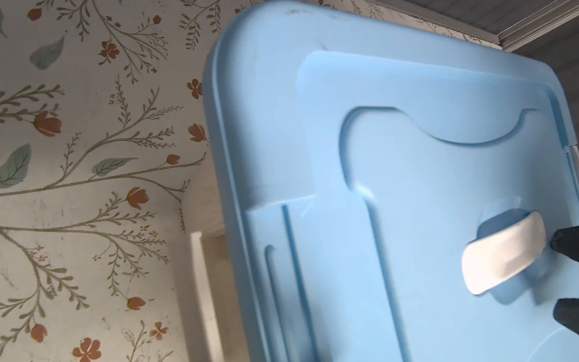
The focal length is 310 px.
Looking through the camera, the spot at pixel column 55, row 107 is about 23 cm away.
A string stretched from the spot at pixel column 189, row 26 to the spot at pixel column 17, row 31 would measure 13 cm.
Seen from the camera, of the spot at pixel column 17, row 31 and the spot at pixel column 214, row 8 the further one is the spot at pixel column 214, row 8.
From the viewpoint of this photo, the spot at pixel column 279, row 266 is 9 cm away.
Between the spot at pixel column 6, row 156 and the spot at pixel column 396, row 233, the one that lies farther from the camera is the spot at pixel column 6, row 156.
